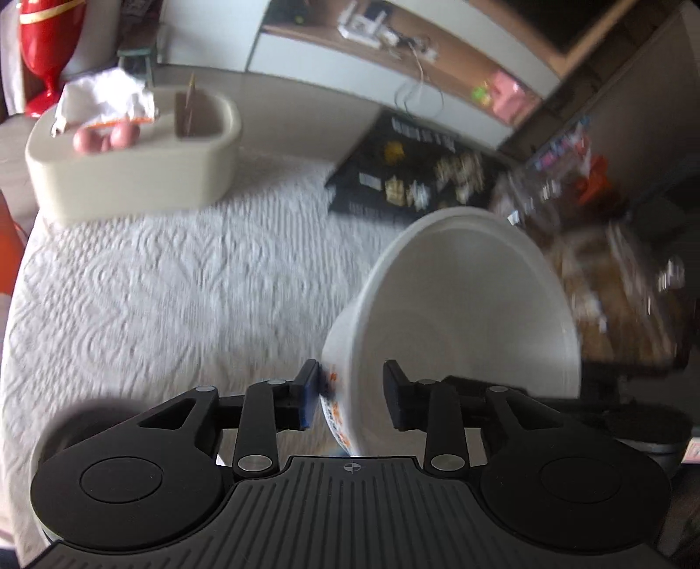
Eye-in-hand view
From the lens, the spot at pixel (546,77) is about 142 centimeters away.
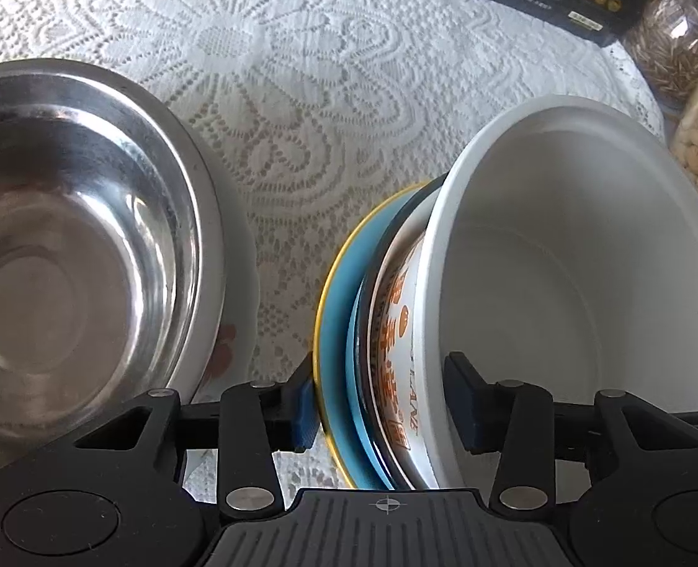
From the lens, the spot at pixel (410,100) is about 28 centimeters away.
